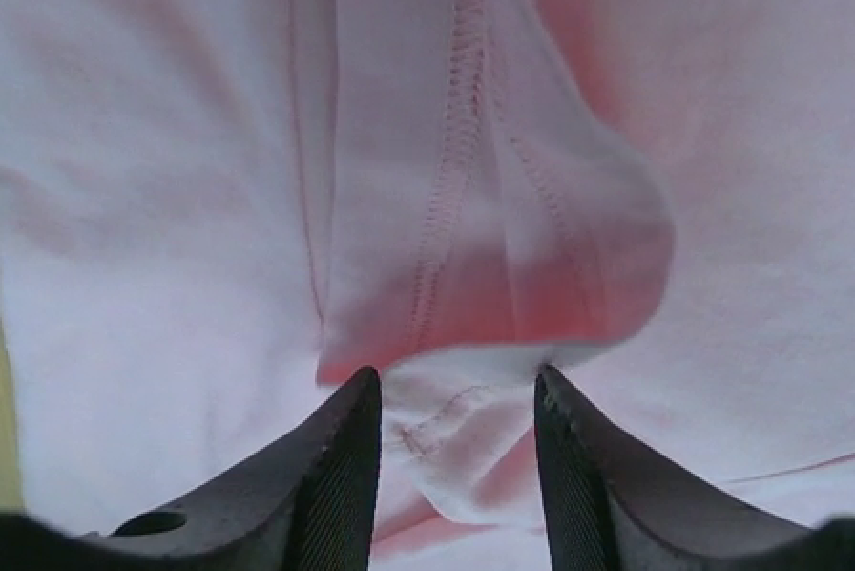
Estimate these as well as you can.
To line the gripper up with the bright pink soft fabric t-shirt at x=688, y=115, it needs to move 1.4 inches to the right.
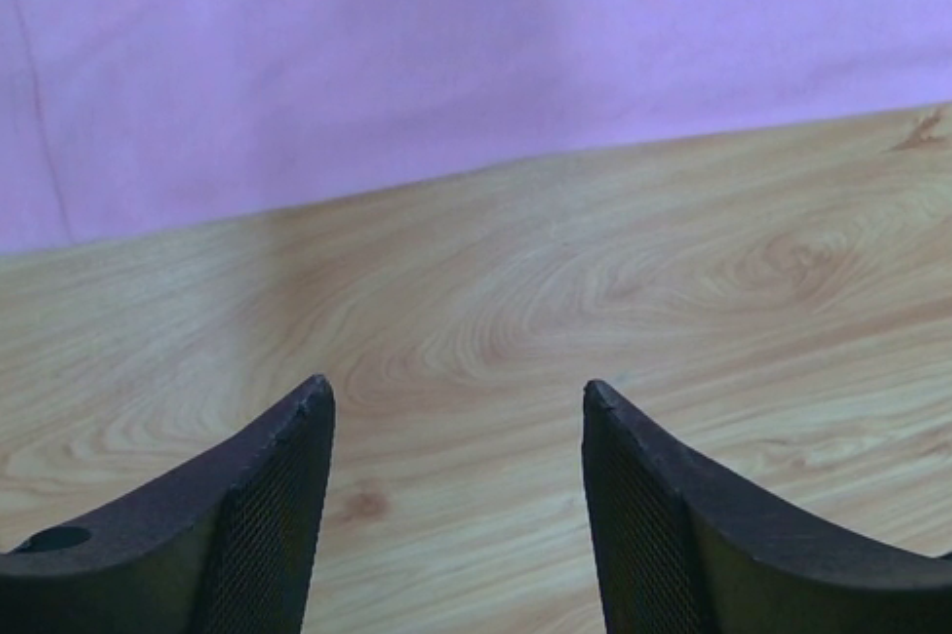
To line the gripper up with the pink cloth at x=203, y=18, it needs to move 3.2 inches to the left.
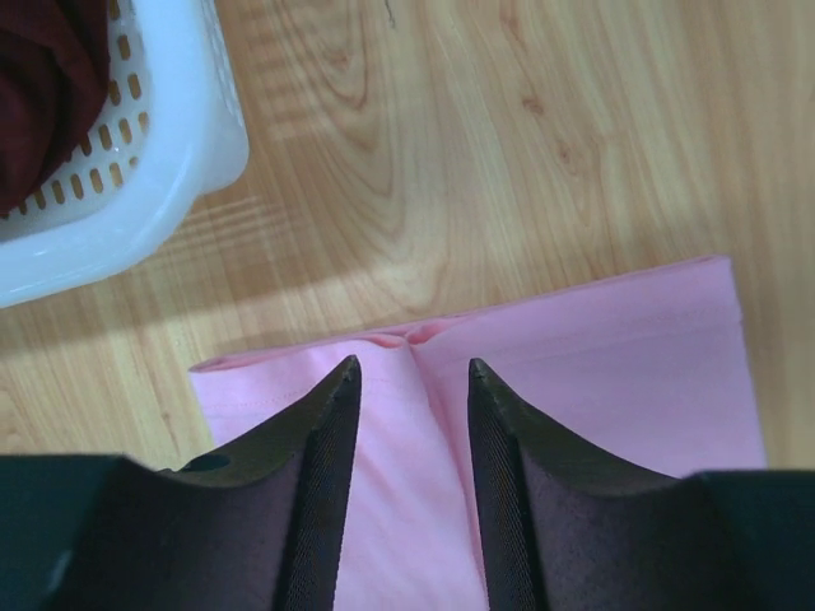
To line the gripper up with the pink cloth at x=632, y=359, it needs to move 3.4 inches to the right.
